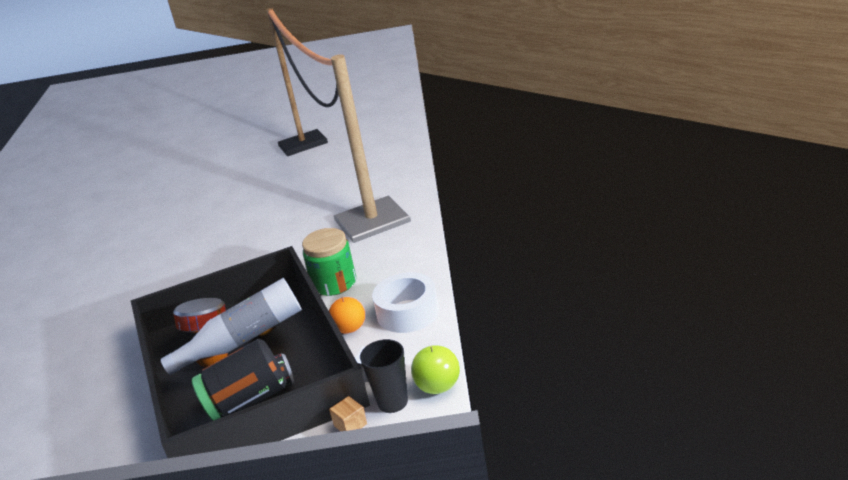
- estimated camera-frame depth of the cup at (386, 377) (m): 1.31
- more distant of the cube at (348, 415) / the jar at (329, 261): jar
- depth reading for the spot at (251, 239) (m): 1.85
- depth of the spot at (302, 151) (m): 2.16
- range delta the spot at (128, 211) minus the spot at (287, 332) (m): 0.48
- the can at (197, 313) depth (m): 1.49
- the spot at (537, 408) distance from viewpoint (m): 2.66
